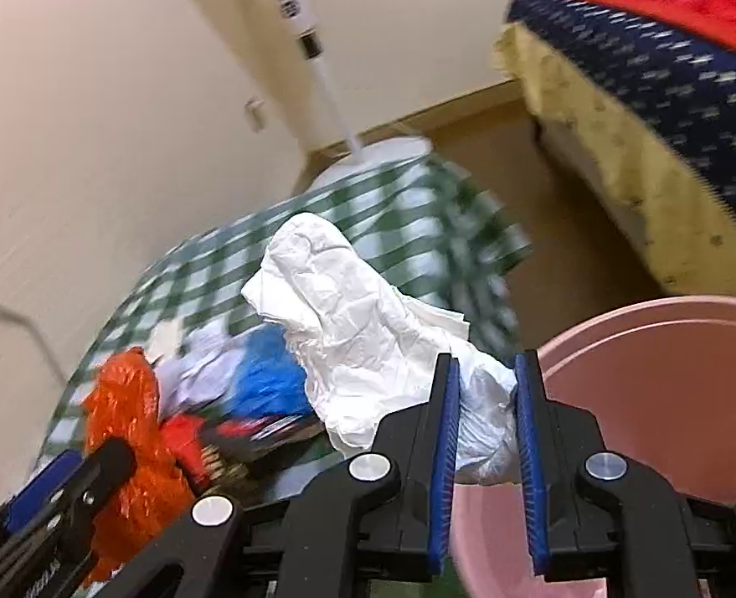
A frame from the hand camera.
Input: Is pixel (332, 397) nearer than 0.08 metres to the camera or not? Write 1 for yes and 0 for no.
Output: 0
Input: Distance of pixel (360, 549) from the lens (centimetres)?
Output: 7.1
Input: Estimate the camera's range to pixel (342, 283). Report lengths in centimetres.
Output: 14.1
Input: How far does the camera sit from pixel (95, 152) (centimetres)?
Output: 71.6
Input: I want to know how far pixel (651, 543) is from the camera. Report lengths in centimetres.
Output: 5.8
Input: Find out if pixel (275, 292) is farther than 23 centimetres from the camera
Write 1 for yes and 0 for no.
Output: 0
